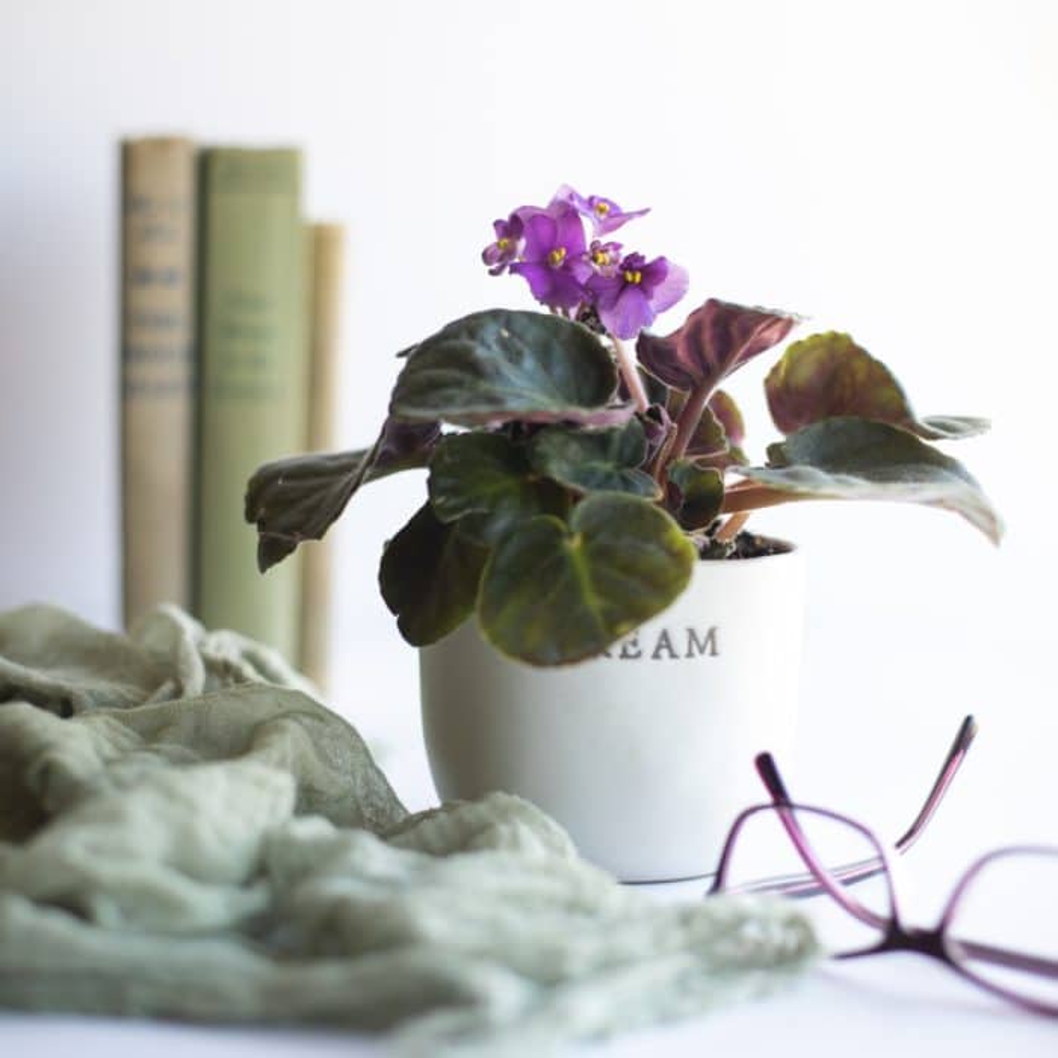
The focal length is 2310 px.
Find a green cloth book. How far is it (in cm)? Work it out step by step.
Position in the image: (247, 380)
Endpoints: (247, 634), (251, 153)
Size in pixels = √((251 − 247)² + (634 − 153)²) = 481 px
Real size ≈ 19.8 cm
Distance from the camera = focal length × real size ÷ size in pixels = 2310 × 19.8 ÷ 481 = 95.1 cm
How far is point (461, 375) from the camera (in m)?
0.559
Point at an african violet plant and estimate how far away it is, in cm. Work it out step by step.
Position in the image: (603, 448)
Endpoints: (247, 508), (984, 423)
Size in pixels = √((984 − 247)² + (508 − 423)²) = 742 px
Real size ≈ 18.8 cm
Distance from the camera = focal length × real size ÷ size in pixels = 2310 × 18.8 ÷ 742 = 58.5 cm
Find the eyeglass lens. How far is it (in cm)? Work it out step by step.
Position in the image: (795, 878)
Endpoints: (742, 824), (887, 921)
Size in pixels = √((887 − 742)² + (921 − 824)²) = 174 px
Real size ≈ 4.7 cm
Distance from the camera = focal length × real size ÷ size in pixels = 2310 × 4.7 ÷ 174 = 62.4 cm
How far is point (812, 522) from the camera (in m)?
1.114
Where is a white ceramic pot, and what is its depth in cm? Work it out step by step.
Position in the image: (632, 720)
Endpoints: (436, 780), (798, 671)
Size in pixels = √((798 − 436)² + (780 − 671)²) = 378 px
Real size ≈ 9.8 cm
Distance from the camera = focal length × real size ÷ size in pixels = 2310 × 9.8 ÷ 378 = 59.9 cm
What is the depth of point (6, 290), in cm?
105.6
